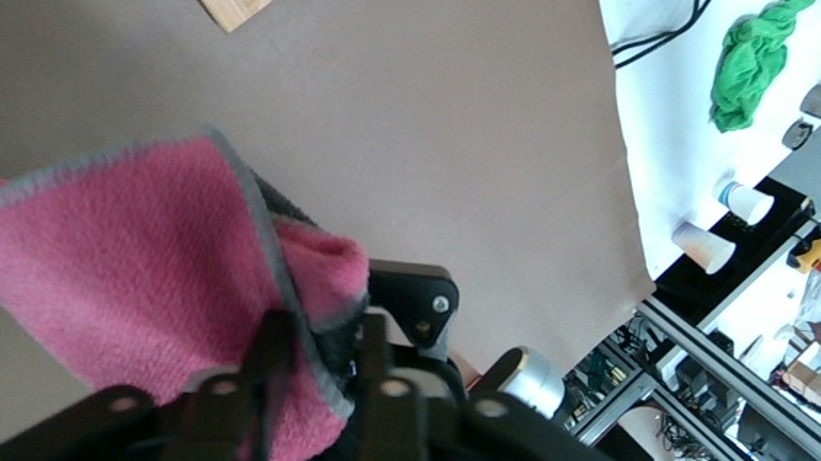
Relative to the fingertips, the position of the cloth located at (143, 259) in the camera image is higher.
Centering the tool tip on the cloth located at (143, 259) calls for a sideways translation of 4.8 cm left.
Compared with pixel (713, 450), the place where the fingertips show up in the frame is higher.
